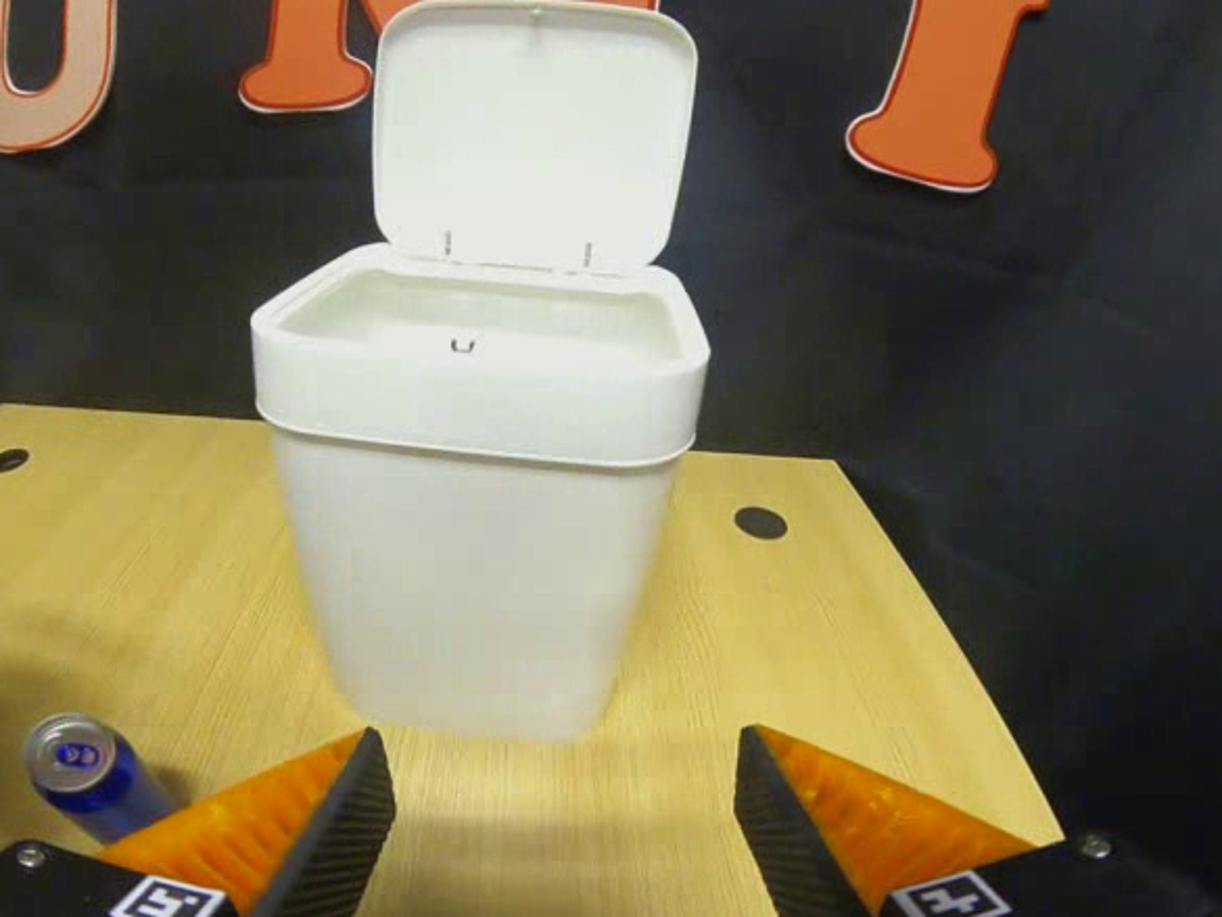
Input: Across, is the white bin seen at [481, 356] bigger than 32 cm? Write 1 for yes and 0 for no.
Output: 0
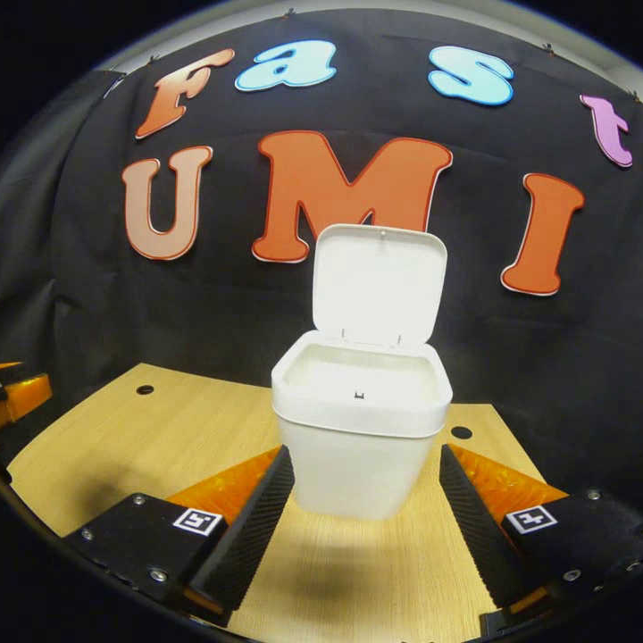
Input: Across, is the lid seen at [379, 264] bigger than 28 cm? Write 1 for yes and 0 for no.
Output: 0
